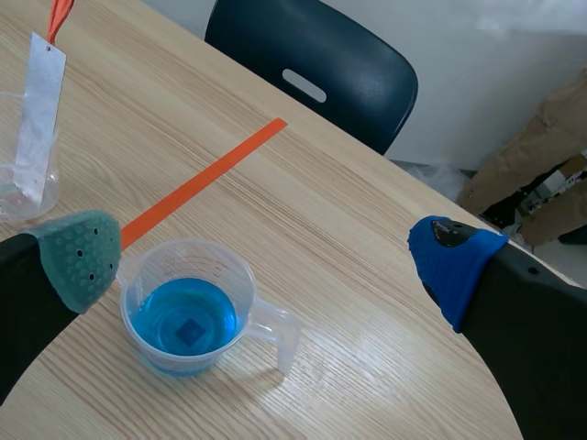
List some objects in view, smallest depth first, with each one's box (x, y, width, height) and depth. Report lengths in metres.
1. clear plastic measuring cup: [116, 239, 184, 137]; 0.254 m
2. metal strip: [14, 32, 52, 173]; 0.289 m
3. clear plastic cup: [0, 93, 58, 129]; 0.330 m
4. orange strip: [121, 118, 166, 132]; 0.372 m
5. dark blue chair: [205, 0, 213, 154]; 0.642 m

